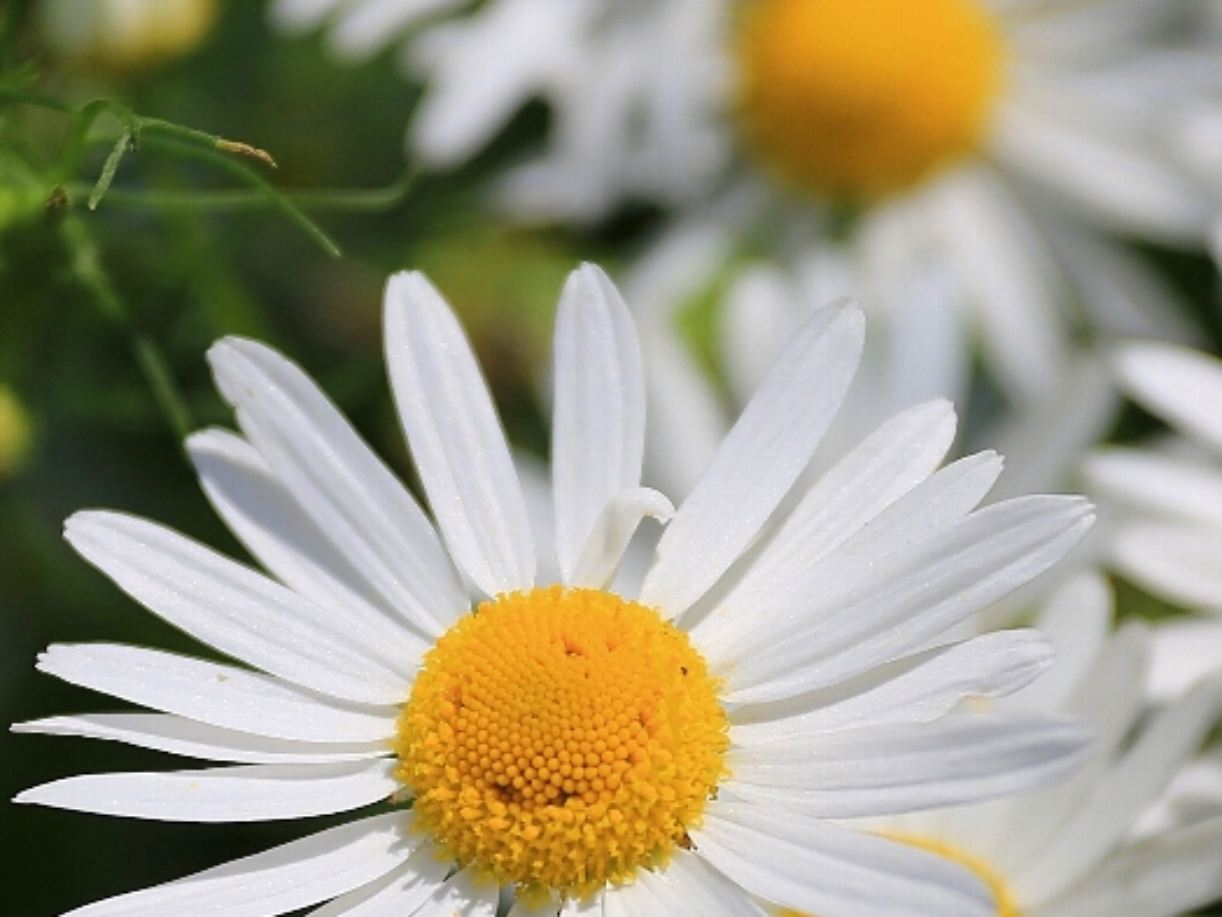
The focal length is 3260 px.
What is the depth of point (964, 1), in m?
0.21
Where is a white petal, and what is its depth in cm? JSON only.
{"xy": [241, 890], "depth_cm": 13.8}
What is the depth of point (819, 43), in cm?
20.4
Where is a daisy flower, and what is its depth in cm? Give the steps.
Pixel: (563, 726)
Endpoints: (31, 801), (1029, 633)
Size in the image = sqrt((1029 - 31)^2 + (801 - 633)^2) = 1012 px
Physical size ≈ 4.4 cm
Depth = focal length * physical size / size in the image = 3260 * 4.4 / 1012 = 14.2 cm
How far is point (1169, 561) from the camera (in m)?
0.17
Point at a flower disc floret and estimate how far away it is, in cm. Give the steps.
Pixel: (560, 740)
Endpoints: (397, 768), (721, 712)
Size in the image = sqrt((721 - 397)^2 + (768 - 712)^2) = 329 px
Physical size ≈ 1.4 cm
Depth = focal length * physical size / size in the image = 3260 * 1.4 / 329 = 13.9 cm
